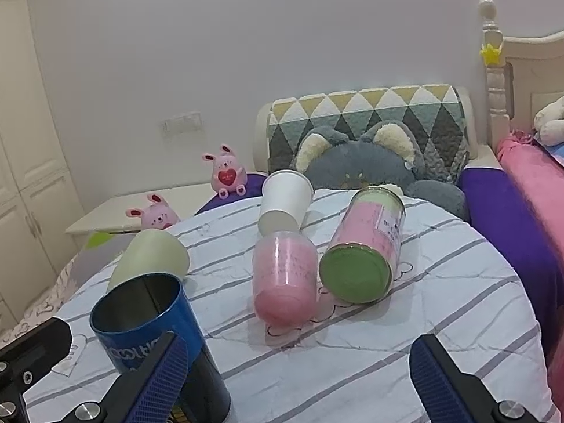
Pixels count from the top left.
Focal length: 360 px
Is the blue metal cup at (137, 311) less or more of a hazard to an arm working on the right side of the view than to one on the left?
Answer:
less
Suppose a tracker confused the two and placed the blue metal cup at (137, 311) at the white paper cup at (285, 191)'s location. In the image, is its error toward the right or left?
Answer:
right
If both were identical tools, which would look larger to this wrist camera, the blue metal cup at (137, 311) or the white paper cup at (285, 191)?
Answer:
the blue metal cup
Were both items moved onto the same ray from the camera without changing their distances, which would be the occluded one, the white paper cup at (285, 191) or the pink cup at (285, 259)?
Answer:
the white paper cup
